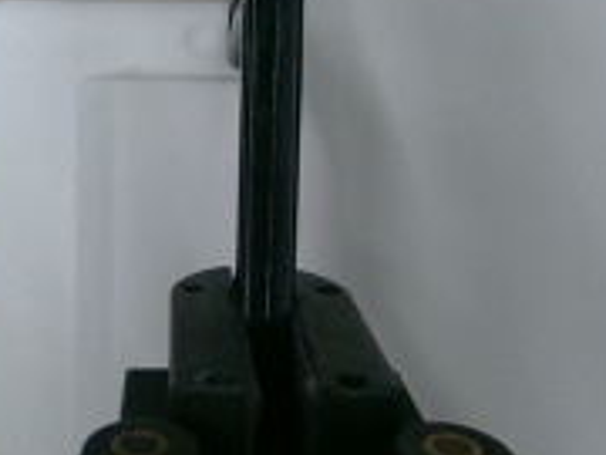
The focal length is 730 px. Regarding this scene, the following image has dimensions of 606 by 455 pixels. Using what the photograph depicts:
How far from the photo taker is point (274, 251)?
90 mm

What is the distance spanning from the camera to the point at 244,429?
0.247 ft

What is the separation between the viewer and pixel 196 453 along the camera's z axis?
0.224 ft

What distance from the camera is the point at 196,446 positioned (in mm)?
75

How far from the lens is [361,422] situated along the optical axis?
0.076 m

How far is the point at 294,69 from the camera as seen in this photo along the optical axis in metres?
0.089

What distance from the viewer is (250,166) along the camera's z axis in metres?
0.090

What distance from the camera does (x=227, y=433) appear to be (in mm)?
75
